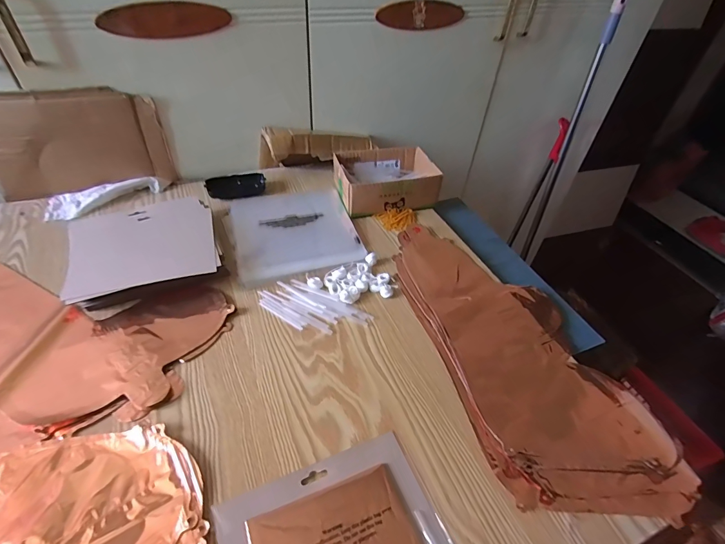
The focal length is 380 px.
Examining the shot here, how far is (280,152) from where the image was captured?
774 mm

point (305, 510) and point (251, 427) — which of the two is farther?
point (251, 427)

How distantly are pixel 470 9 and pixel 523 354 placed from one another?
2.481 feet

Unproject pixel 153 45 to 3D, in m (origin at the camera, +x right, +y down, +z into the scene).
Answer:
(-0.345, -0.373, 0.623)

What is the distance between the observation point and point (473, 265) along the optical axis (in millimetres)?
637

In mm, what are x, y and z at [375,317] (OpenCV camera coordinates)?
(19, 66, 548)

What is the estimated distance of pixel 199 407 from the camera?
438 millimetres

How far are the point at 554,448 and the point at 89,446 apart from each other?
50.1cm

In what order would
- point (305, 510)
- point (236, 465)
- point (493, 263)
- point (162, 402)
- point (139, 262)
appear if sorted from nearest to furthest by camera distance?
point (305, 510)
point (236, 465)
point (162, 402)
point (139, 262)
point (493, 263)

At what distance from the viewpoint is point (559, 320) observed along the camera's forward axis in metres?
0.581

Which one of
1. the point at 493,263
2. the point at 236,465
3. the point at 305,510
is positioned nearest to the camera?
the point at 305,510

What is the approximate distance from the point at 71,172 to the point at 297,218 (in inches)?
16.47

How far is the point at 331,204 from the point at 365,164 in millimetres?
123

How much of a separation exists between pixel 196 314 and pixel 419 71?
78.6 centimetres

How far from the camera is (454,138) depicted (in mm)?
1033

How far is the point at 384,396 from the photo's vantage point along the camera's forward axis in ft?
1.515

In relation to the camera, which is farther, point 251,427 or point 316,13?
point 316,13

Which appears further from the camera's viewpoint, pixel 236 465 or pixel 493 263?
pixel 493 263

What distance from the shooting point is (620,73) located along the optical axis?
1.166 m

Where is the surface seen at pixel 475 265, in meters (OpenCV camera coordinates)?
(0.191, -0.010, 0.638)

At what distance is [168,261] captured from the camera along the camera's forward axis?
582 millimetres

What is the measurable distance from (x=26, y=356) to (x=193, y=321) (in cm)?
20.0

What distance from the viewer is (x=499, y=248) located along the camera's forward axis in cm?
68.6
